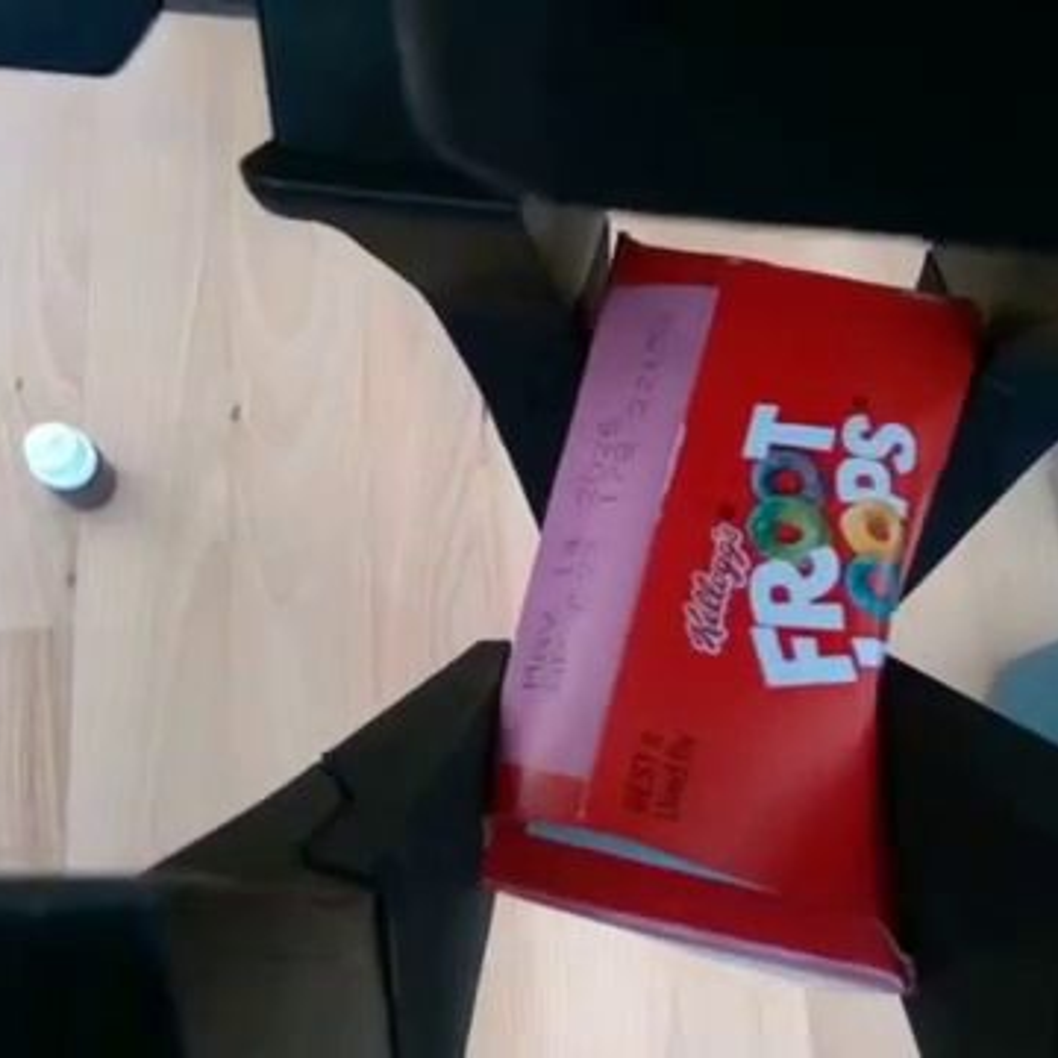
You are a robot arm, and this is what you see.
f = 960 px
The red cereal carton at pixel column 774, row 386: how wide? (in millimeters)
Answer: Approx. 34 mm.
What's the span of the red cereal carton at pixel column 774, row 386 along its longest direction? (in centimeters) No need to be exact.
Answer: Approx. 7 cm.
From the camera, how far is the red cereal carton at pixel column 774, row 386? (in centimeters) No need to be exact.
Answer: Approx. 10 cm.
